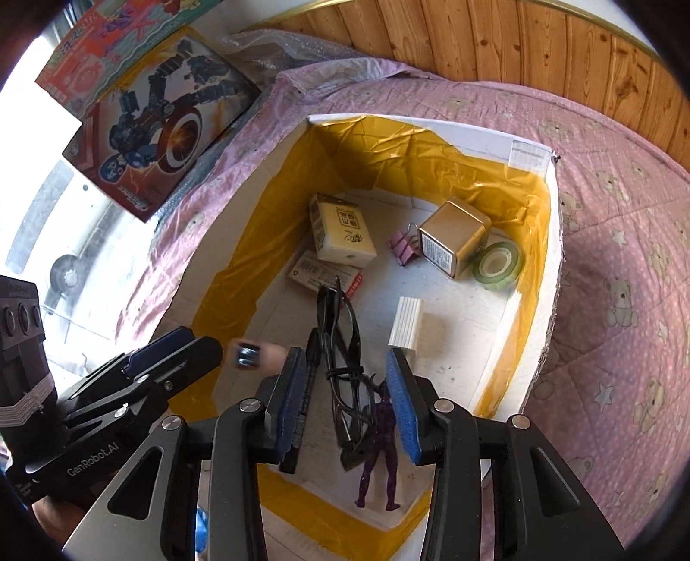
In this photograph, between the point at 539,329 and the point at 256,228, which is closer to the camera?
the point at 539,329

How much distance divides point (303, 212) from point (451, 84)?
430 mm

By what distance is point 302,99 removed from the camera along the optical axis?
481 millimetres

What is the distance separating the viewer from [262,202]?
0.227 meters

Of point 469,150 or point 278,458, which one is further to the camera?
point 469,150

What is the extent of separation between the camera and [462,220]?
0.207 metres

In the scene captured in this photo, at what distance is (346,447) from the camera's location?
19.4 cm

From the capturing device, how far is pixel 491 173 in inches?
6.93

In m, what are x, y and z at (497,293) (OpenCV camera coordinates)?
(0.143, 0.006, 0.216)

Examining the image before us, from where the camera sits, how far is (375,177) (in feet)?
0.857

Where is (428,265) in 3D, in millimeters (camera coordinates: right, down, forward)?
(85, -21, 250)

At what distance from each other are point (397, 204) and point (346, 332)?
15.3 centimetres

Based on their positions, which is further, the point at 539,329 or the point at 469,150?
the point at 469,150

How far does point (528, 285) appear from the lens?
15.6 cm

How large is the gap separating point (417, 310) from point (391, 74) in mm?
518

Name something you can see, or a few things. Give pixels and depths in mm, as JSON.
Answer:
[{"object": "white box", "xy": [534, 155], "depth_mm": 133}]

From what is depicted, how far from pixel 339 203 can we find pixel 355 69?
1.389 feet

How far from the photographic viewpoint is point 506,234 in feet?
0.730
